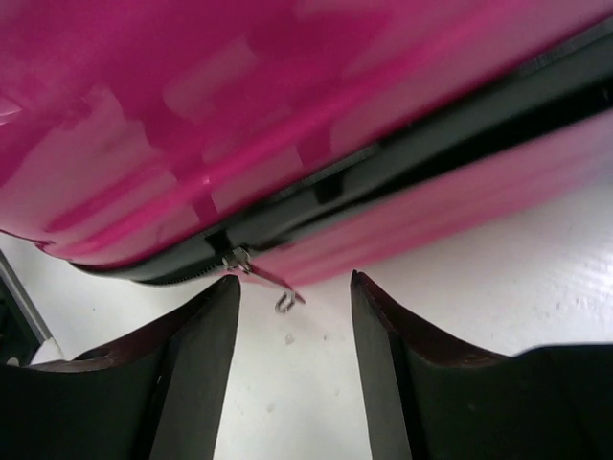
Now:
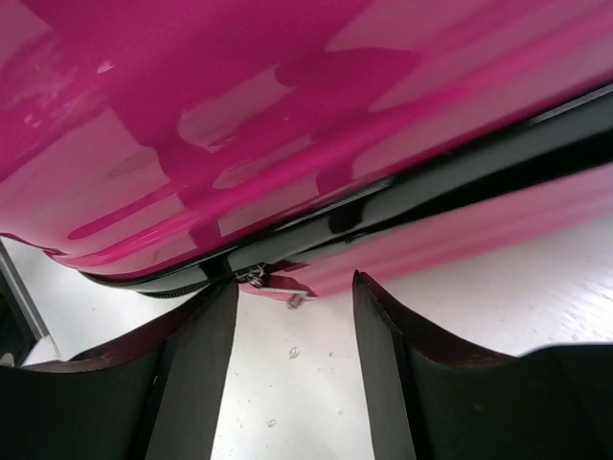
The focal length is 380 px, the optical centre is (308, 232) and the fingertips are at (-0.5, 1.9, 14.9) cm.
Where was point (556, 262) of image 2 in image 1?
[539, 235]
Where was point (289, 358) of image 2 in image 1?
[285, 344]
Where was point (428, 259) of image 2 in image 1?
[414, 238]
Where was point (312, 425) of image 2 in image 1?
[309, 408]
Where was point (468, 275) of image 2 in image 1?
[455, 253]
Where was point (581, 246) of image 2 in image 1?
[563, 218]
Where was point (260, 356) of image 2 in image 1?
[257, 344]
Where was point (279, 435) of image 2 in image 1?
[278, 419]
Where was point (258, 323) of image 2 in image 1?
[253, 312]
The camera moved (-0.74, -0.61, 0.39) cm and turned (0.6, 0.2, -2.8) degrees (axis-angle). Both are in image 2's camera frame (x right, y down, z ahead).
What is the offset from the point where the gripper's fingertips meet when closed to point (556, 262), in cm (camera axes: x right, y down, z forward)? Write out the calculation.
In image 1: (539, 235)
Lens distortion: small
Corrected for the turn = (539, 235) rotated by (-0.6, -0.2, 2.8) degrees = (537, 250)
Shift in x = 537 - 556 = -19 px
Pixels from centre = 537 - 308 = 229 px
Depth = (focal length × move right - pixels from centre × move ahead) / shift = (380 × (-0.74) - 229 × 0.39) / (-19) = (-281.2 - 89.31) / (-19) = -370.51 / (-19) = 19.5 cm
Right of the camera ≈ 12.9 cm
Down from the camera ≈ 1.5 cm
Offset = (right, down, depth) - fingertips = (12.9, 1.5, 19.5) - (-0.5, 1.9, 14.9) = (13.4, -0.4, 4.6) cm
Between the fingers? no
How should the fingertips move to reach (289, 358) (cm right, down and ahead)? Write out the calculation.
In image 1: (285, 344)
Lens distortion: small
Corrected for the turn = (285, 344) rotated by (-0.6, -0.2, 2.8) degrees = (278, 347)
Shift in x = 278 - 289 = -11 px
Pixels from centre = 278 - 308 = -30 px
Depth = (focal length × move right - pixels from centre × move ahead) / shift = (380 × (-0.74) - (-30) × 0.39) / (-11) = (-281.2 - (-11.7)) / (-11) = -269.5 / (-11) = 24.5 cm
Right of the camera = (x - centre x) × depth / focal length = (289 - 308) × 24.5 / 380 = -1.2 cm
Down from the camera = (y - centre y) × depth / focal length = (358 - 232) × 24.5 / 380 = 8.1 cm
Offset = (right, down, depth) - fingertips = (-1.2, 8.1, 24.5) - (-0.5, 1.9, 14.9) = (-0.7, 6.2, 9.6) cm
Between the fingers? no
